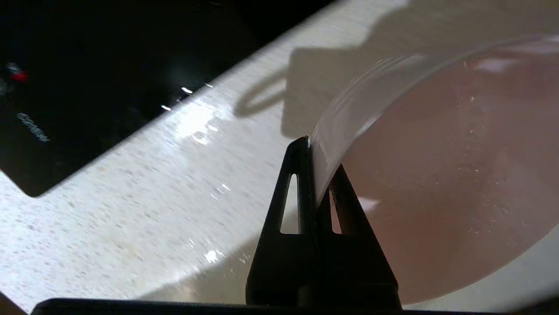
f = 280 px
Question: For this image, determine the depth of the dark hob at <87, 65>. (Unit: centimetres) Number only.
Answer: 17.6

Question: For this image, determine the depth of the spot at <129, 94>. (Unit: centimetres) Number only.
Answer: 18.3

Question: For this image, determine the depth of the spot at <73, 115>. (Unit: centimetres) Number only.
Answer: 18.7

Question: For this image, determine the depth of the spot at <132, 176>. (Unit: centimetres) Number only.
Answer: 20.5

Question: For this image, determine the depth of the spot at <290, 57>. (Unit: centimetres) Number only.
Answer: 17.9

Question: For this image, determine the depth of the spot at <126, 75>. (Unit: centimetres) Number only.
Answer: 17.8

